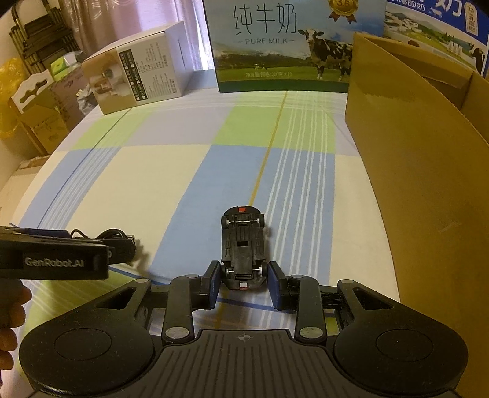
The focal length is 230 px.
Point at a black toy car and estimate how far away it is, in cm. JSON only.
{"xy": [243, 265], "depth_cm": 13.7}
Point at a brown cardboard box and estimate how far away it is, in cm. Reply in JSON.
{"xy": [416, 116], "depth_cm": 10.8}
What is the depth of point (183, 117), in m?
0.32
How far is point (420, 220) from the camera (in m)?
0.12
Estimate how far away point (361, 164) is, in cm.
22.6
